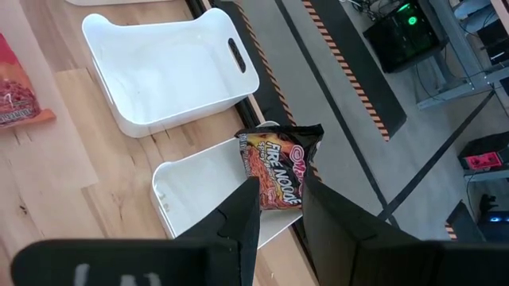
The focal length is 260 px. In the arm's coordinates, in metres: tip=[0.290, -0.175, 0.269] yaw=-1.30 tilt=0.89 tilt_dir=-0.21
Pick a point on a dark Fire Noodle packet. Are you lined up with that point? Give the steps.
Dark Fire Noodle packet: at (278, 166)
Spot straight below the gripper: (163, 229)
Offset right in the picture ≈ 0.113 m
Offset up in the picture ≈ 0.075 m
Picture right, in the arm's axes = (cos(yaw), sin(yaw)) = (cos(-1.30), sin(-1.30)) = (0.267, -0.964)
Picture up, in the arm's axes = (-sin(yaw), cos(yaw)) = (0.964, 0.267)
Move = offset right × picture right + offset up × picture up = 0.113 × (0.267, -0.964) + 0.075 × (0.964, 0.267) = (0.102, -0.089) m
New position = tip + move = (0.290, -0.175) + (0.102, -0.089) = (0.392, -0.264) m
Distance to move = √(0.102² + (-0.089)²) = 0.135 m
Lined up (within 0.02 m)? 0.135 ≥ 0.02, so no
